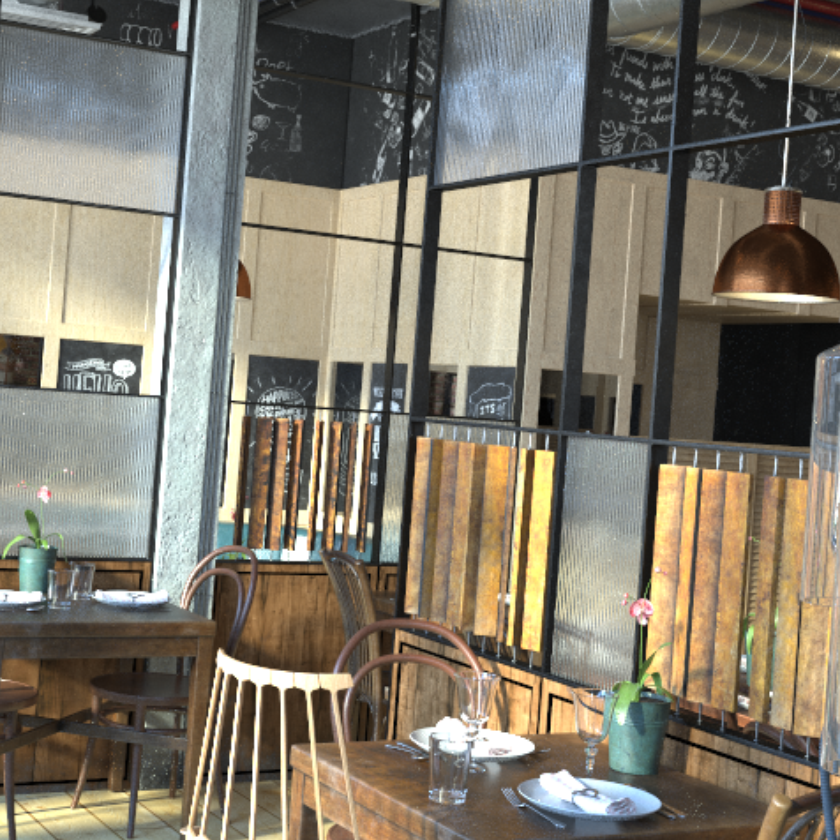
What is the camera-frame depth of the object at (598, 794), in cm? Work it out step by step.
Opposite edges: (519, 783), (661, 810)
Real size across the line of sight ≈ 27.4 cm
Size in pixels = sqrt((661 - 519)^2 + (810 - 783)^2) = 145 px
Focal length ≈ 1560 px
Distance from the camera = focal length * real size / size in pixels = 1560 * 27.4 / 145 = 294.8 cm
